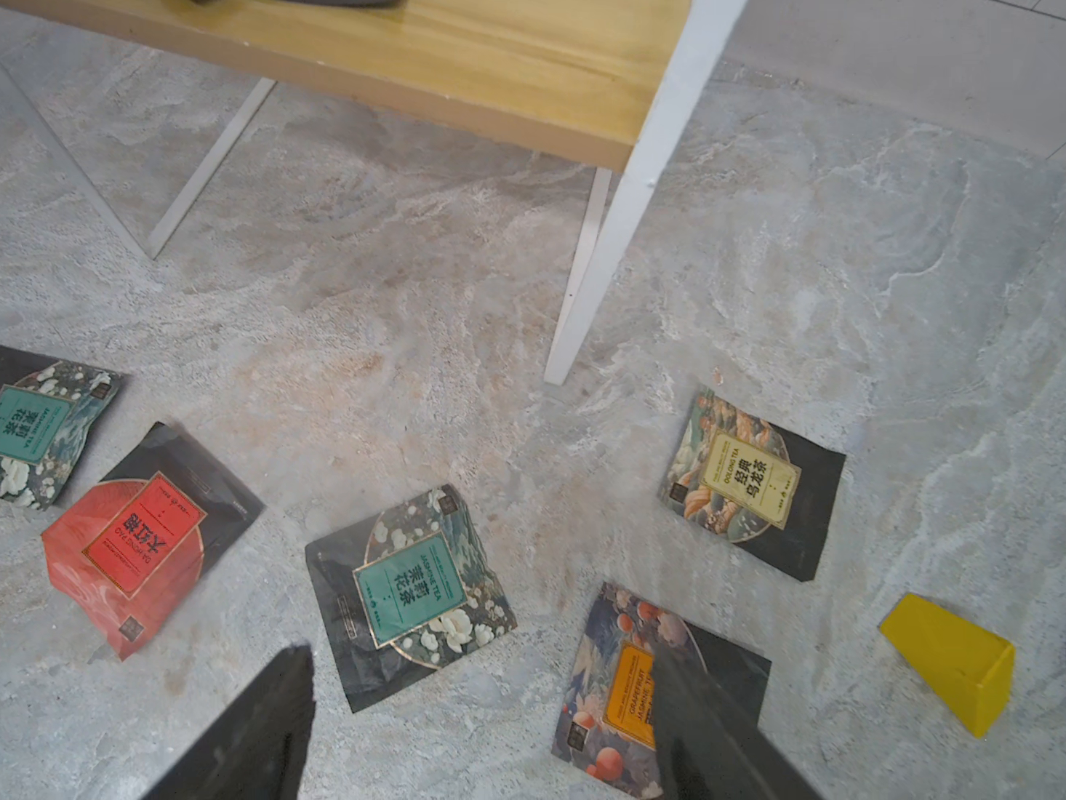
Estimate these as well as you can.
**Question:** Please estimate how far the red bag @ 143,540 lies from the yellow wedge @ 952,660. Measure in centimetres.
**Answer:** roughly 41.2 cm

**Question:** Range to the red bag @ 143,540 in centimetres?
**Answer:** roughly 26.1 cm

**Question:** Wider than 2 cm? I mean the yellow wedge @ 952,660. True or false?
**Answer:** true

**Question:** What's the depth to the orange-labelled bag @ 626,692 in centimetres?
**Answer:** roughly 24.0 cm

